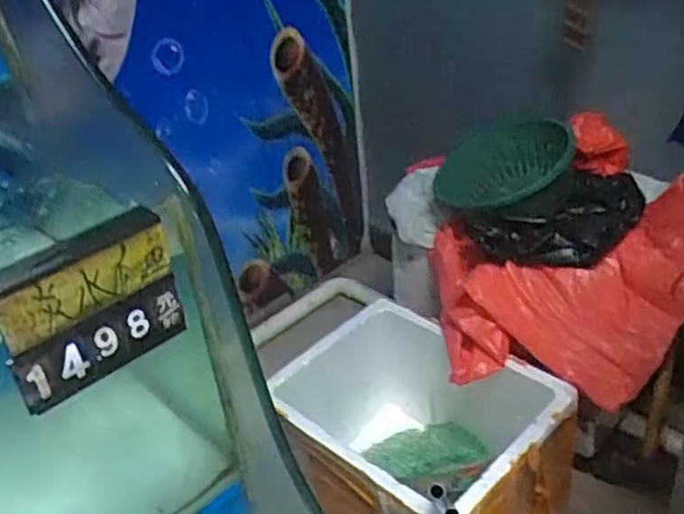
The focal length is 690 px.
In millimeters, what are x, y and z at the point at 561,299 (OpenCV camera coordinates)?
(450, 87, 1434)

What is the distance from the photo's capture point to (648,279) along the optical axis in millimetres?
1426

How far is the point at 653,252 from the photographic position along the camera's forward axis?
1456 mm

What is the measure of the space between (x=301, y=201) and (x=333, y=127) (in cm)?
36.7

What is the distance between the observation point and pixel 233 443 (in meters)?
0.607

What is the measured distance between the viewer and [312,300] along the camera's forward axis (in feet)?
7.676

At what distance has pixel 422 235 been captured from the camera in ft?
5.949

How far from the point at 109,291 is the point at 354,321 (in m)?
1.154

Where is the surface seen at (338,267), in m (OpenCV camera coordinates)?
(-0.014, 0.040, 2.687)

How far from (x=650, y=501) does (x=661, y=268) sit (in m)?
0.550

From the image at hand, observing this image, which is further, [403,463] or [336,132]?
[336,132]

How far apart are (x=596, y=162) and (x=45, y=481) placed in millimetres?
1507

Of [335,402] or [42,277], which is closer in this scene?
[42,277]

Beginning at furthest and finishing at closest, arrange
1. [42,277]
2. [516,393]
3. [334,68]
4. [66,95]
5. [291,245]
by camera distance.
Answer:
[334,68] → [291,245] → [516,393] → [66,95] → [42,277]

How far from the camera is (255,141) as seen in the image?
2155 millimetres

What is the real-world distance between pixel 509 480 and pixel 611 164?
2.972 ft

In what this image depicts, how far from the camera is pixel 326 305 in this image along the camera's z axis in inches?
93.41

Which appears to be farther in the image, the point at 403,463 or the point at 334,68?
the point at 334,68

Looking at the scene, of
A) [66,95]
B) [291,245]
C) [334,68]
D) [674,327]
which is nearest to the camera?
[66,95]

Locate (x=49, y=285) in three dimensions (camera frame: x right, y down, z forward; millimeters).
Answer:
(-181, 17, 421)

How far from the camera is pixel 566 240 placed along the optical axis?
1.481 metres

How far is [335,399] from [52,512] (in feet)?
3.547

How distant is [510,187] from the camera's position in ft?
5.761
